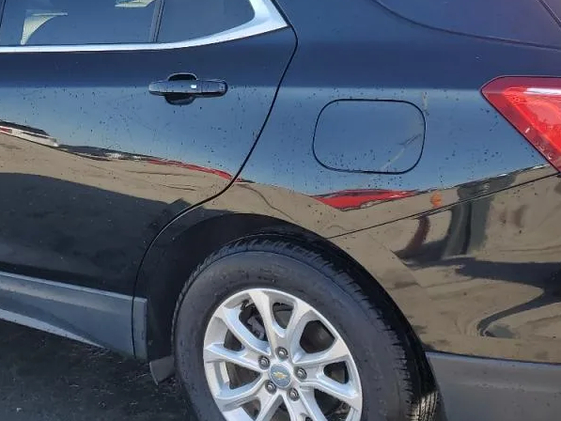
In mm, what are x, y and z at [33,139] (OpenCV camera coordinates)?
(-844, -242, 3129)

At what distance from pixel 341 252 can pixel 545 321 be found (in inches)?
22.6

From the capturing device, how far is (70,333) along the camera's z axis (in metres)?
3.31

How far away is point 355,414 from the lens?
2764mm

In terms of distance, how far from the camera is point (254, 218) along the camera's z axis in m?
2.82

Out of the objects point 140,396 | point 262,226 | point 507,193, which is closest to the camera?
point 507,193

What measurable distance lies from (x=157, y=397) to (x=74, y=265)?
0.70 m

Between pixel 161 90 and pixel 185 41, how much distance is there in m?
0.18

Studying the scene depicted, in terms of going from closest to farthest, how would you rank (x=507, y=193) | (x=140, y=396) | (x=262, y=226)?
(x=507, y=193) < (x=262, y=226) < (x=140, y=396)

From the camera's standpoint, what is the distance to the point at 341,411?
3091 millimetres

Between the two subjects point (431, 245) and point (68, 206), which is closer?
point (431, 245)

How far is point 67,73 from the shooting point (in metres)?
3.08

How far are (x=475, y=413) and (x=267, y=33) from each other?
1223 millimetres

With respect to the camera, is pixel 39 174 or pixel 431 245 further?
pixel 39 174

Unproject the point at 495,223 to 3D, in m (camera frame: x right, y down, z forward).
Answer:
(0.55, 0.03, 2.44)

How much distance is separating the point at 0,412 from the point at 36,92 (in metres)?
1.22

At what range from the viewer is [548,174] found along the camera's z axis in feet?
7.78

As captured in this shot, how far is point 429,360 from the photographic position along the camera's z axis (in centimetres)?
262

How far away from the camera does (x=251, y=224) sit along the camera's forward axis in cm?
287

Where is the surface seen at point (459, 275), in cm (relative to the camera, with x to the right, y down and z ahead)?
(47, 17, 251)

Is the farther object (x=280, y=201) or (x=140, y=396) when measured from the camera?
(x=140, y=396)

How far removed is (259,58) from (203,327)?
2.85ft

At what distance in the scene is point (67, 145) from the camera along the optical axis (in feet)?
10.0
